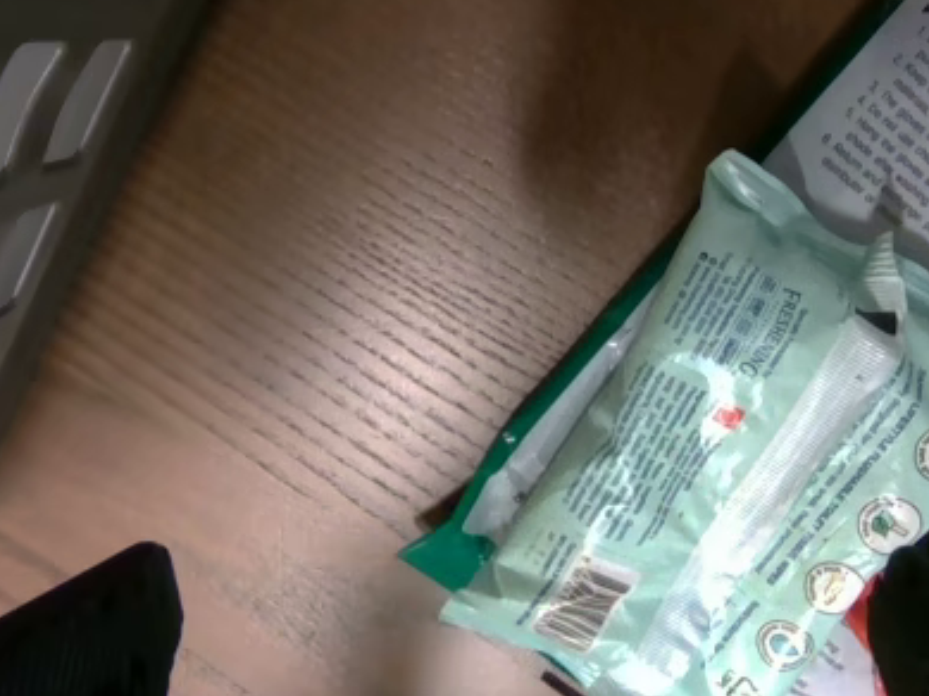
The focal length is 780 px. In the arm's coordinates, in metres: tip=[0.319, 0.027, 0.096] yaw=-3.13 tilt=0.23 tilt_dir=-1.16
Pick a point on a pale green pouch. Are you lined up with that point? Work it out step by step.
Pale green pouch: at (768, 454)
Going straight down, the gripper lands at: (552, 345)
Gap right in the image ≈ 0.048 m
Gap up in the image ≈ -0.013 m
Image right, in the arm's axes = (cos(yaw), sin(yaw)) = (cos(-3.13), sin(-3.13)) = (-1.000, -0.012)
Image up, in the arm's axes = (-sin(yaw), cos(yaw)) = (0.012, -1.000)
Move = gap right · image right + gap up · image up = 0.048 · (-1.000, -0.012) + (-0.013) · (0.012, -1.000) = (-0.048, 0.012) m
Goal = tip + move = (0.319, 0.027) + (-0.048, 0.012) = (0.271, 0.039) m
Distance to move = √((-0.048)² + 0.012²) = 0.049 m
Lined up (within 0.02 m)? 0.049 ≥ 0.02, so no
